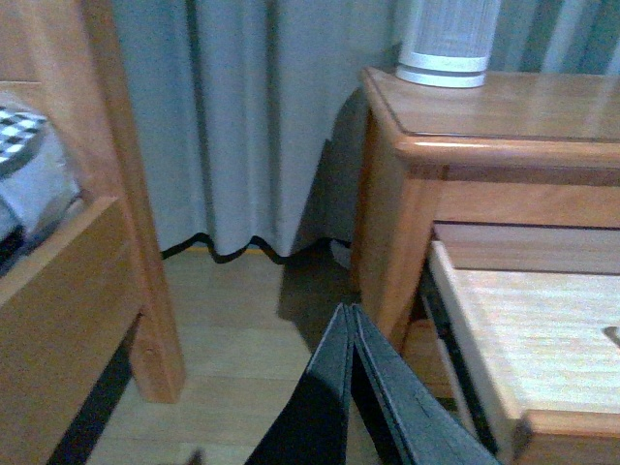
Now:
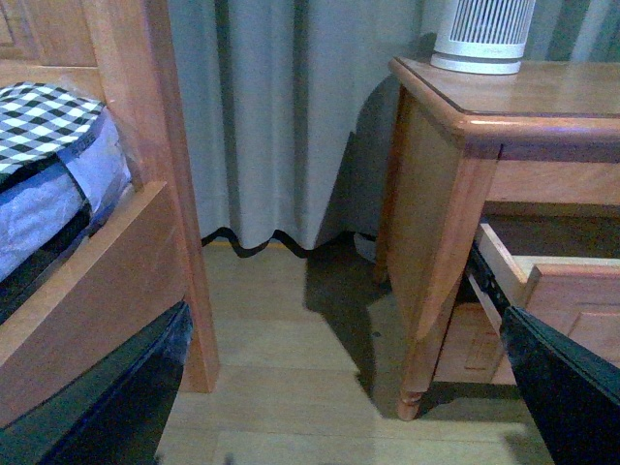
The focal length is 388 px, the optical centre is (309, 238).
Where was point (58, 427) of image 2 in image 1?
on the gripper
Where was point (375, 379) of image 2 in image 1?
hidden
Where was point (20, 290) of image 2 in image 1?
out of view
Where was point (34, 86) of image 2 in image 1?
out of view
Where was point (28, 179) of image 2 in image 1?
out of view
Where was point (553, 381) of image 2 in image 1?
on the gripper
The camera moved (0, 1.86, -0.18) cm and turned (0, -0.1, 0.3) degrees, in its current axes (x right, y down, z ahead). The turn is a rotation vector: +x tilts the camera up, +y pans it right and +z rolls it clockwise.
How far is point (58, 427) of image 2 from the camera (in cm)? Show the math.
Match in image 1: it moves with the camera, so can't triangulate
Estimated depth ≈ 6.0 cm
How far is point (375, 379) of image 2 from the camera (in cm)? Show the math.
Match in image 1: hidden, so can't triangulate
Estimated depth ≈ 68.6 cm
